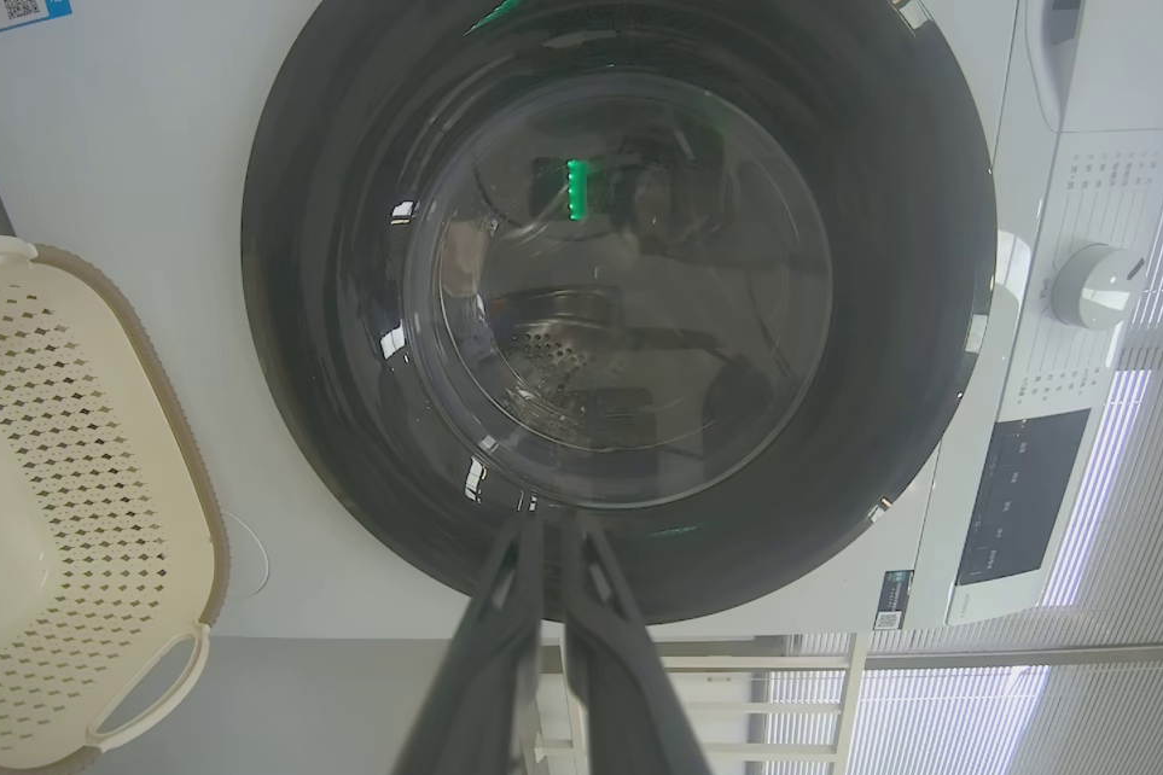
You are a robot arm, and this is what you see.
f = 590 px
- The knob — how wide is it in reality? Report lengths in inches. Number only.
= 2.2
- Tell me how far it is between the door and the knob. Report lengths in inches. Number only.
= 20.2
